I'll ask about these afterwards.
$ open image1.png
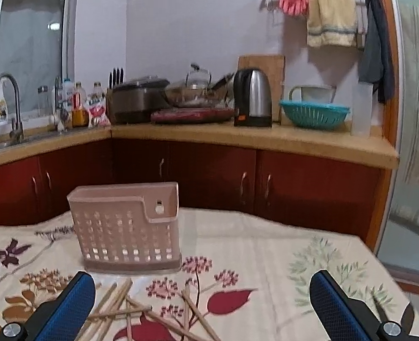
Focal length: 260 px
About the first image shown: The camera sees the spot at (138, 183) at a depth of 1118 mm.
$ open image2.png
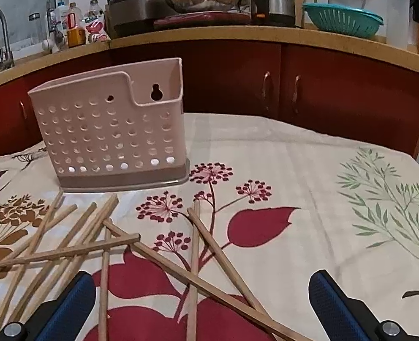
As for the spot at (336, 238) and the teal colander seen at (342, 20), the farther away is the teal colander seen at (342, 20).
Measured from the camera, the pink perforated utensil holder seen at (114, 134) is 283 mm away.
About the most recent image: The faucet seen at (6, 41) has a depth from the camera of 861 mm.
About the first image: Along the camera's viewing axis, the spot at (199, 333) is 298 mm out.
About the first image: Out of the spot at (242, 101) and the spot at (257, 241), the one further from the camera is the spot at (242, 101).
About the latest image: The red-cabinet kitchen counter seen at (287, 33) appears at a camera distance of 544 mm.
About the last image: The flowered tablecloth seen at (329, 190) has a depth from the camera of 300 mm.
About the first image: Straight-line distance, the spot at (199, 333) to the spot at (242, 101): 795 mm.
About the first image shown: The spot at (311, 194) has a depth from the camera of 718 mm.
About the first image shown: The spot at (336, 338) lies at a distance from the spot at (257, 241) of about 473 mm.
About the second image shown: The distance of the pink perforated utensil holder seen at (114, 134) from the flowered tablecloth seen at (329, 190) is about 265 mm.
